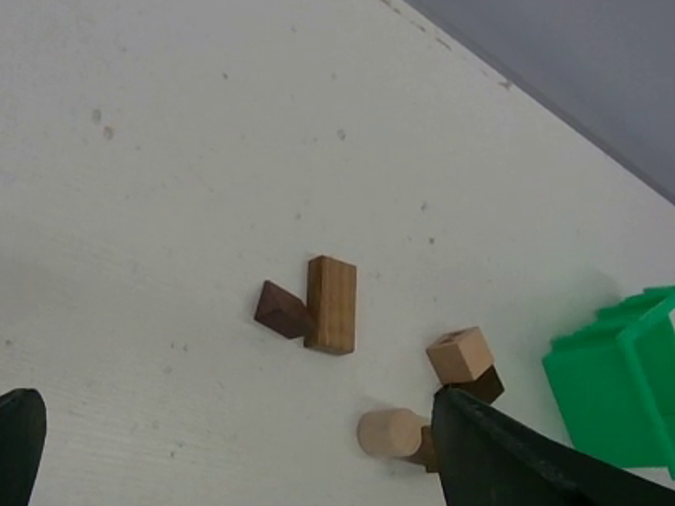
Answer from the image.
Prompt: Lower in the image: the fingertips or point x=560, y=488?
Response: Point x=560, y=488

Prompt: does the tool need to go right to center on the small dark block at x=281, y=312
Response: Yes

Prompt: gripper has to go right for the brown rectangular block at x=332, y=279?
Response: Yes

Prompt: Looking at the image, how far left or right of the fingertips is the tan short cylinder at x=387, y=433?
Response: Right: 0.082 m

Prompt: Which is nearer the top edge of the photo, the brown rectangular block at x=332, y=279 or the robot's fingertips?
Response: The brown rectangular block at x=332, y=279

